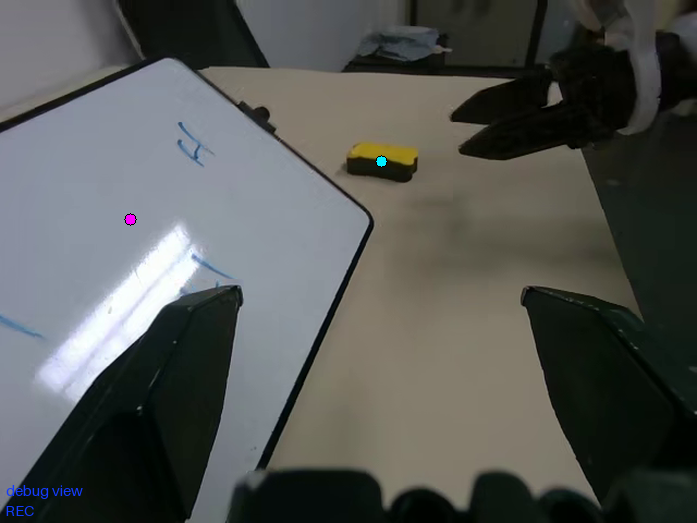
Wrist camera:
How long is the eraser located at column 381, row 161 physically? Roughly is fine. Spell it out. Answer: Seven centimetres
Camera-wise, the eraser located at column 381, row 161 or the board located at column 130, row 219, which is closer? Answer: The board
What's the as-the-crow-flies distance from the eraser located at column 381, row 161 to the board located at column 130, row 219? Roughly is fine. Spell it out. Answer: Twenty-six centimetres
